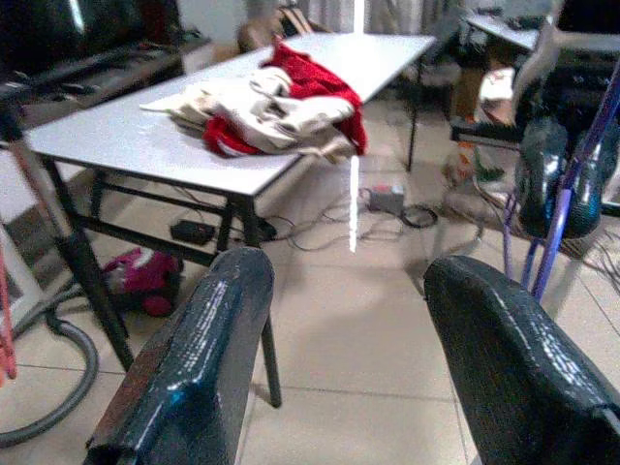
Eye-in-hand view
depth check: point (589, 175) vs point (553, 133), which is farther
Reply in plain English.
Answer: Point (553, 133) is the farther one.
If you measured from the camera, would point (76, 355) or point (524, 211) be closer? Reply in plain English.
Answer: Point (524, 211) is nearer.
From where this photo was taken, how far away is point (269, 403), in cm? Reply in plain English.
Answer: Estimated at 102.1 centimeters.
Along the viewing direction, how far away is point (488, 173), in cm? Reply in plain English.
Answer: Somewhere near 103.4 centimeters.
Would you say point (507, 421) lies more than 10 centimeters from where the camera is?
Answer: nope
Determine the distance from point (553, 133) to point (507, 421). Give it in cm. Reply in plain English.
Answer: It's about 15.6 centimeters.
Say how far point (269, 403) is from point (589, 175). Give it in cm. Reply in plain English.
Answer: Looks like 101.4 centimeters.
